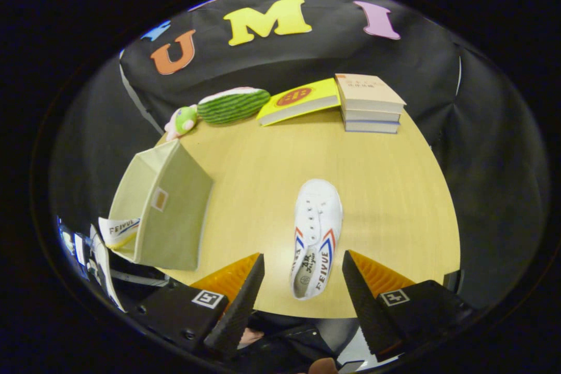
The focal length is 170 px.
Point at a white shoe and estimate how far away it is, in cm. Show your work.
Position in the image: (319, 212)
Edges: (294, 238), (337, 241)
Size in the image = √((337 − 294)² + (241 − 238)²) = 43 px
Real size ≈ 6.9 cm
Distance from the camera = focal length × real size / size in the image = 170 × 6.9 / 43 = 27.3 cm
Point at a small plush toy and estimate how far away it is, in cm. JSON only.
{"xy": [181, 123], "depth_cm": 49.8}
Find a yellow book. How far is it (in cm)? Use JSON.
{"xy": [315, 96], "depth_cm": 42.1}
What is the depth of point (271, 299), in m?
0.257
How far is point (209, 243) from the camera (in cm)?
32.8
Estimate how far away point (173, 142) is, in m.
0.266
